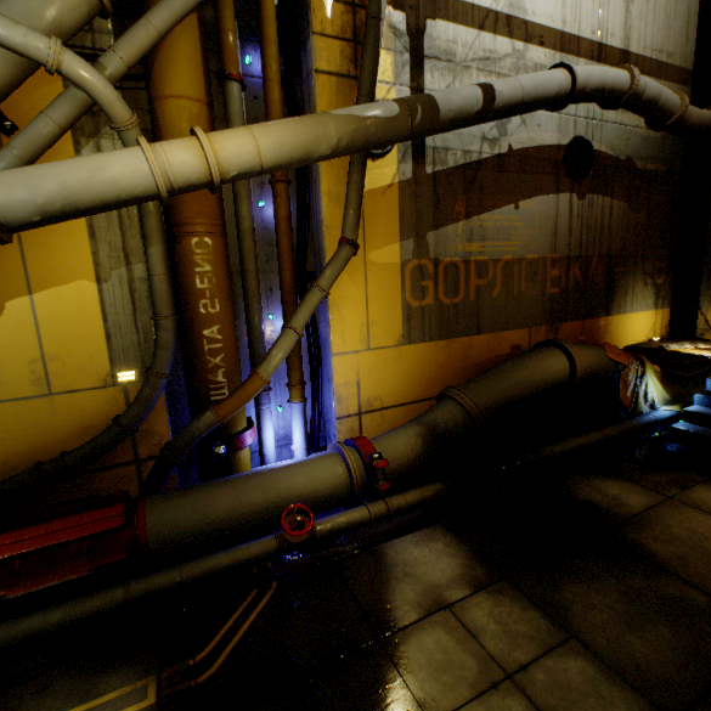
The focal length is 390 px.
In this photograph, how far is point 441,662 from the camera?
326 centimetres

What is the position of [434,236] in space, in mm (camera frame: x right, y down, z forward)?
(1343, -2035, 6618)

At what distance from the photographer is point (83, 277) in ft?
14.9

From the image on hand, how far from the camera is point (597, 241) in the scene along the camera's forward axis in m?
8.46

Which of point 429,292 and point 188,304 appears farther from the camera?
point 429,292

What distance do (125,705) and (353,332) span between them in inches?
188

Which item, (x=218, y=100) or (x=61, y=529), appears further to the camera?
(x=218, y=100)

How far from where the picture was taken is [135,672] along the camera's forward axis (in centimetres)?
327

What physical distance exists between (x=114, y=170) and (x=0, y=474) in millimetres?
3783

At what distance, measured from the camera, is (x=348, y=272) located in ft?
19.8

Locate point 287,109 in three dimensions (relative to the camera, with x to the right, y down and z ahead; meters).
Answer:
(-1.01, -3.64, 5.68)

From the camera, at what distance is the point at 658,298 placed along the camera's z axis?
32.1 feet

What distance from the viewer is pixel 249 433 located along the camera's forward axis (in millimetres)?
5518

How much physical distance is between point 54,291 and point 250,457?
3521mm

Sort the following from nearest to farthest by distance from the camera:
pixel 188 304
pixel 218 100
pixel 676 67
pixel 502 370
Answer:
1. pixel 188 304
2. pixel 218 100
3. pixel 502 370
4. pixel 676 67

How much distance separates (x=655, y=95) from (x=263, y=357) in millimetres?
7970

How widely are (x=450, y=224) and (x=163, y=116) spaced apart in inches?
178

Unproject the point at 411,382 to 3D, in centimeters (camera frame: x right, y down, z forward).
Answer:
(98, 47, 688)

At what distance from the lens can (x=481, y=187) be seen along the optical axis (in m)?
6.89

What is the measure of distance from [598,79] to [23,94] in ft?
25.4

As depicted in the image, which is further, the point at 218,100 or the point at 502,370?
the point at 502,370

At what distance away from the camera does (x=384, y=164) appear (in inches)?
237

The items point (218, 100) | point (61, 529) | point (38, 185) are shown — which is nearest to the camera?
point (38, 185)
